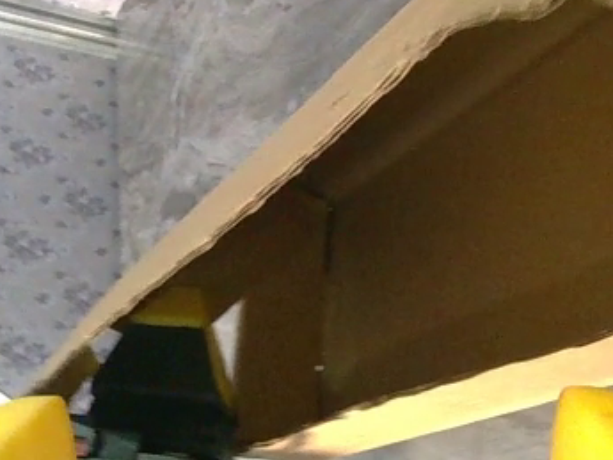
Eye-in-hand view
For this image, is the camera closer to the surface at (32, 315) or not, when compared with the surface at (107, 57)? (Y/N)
Y

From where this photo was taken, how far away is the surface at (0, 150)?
~30.7 in

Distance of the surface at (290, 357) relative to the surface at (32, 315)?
~17.9 in

